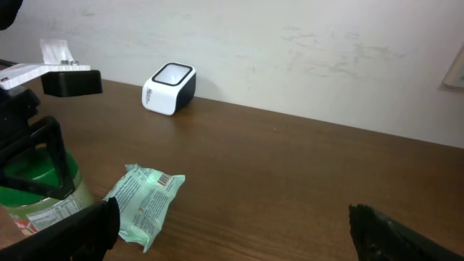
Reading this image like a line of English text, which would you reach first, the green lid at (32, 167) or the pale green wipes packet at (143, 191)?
The green lid.
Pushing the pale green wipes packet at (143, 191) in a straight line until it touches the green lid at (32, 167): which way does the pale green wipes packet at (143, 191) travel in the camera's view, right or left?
Left.
